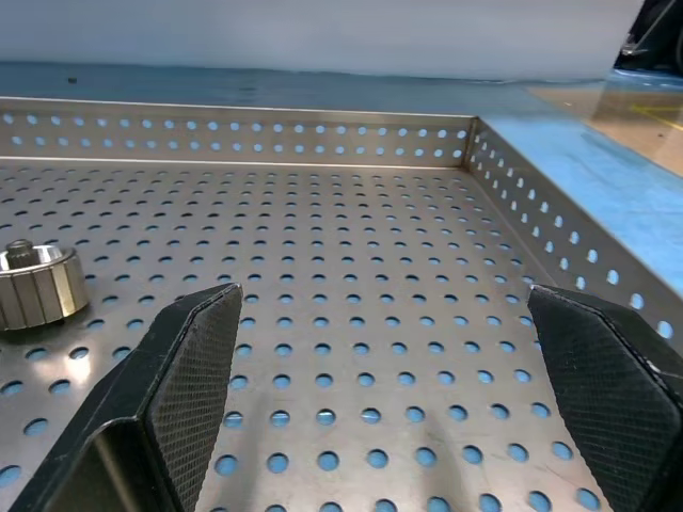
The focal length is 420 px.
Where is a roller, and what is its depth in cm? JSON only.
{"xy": [37, 286], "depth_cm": 16.6}
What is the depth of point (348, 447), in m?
0.137
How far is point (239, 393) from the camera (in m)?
0.149
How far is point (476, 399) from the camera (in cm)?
15.3
